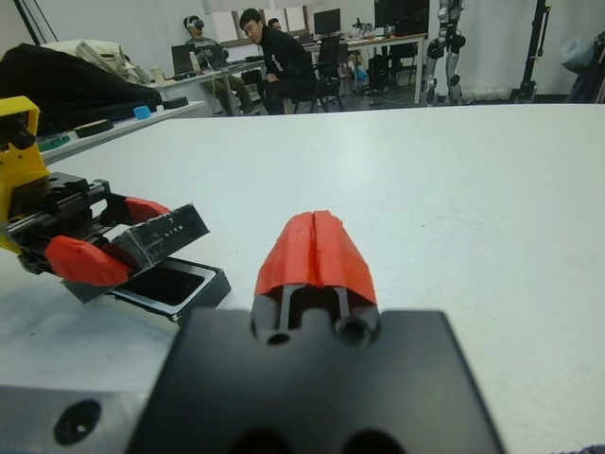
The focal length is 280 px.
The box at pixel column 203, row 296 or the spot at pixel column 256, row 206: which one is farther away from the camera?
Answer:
the spot at pixel column 256, row 206
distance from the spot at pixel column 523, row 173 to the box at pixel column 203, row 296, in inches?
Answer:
roughly 14 in
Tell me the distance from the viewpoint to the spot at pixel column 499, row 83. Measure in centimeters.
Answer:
roughly 275 cm
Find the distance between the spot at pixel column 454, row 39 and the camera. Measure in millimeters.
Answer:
roughly 2487 mm
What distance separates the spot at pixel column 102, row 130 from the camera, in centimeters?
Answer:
roughly 93 cm
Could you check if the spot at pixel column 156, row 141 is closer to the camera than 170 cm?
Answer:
yes
